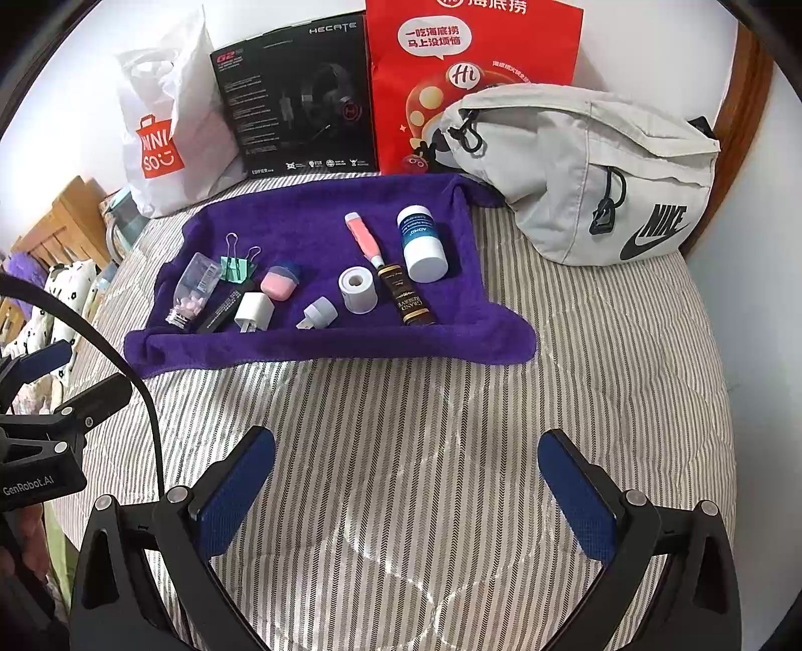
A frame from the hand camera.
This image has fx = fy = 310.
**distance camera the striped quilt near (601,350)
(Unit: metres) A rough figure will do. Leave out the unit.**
0.25

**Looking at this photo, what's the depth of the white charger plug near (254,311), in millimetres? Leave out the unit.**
244

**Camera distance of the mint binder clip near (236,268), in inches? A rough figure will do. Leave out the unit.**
11

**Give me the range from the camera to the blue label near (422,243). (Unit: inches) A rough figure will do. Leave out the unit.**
10

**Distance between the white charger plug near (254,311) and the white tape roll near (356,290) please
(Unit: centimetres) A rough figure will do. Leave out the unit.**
9

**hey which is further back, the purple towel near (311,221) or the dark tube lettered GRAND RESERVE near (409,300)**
purple towel

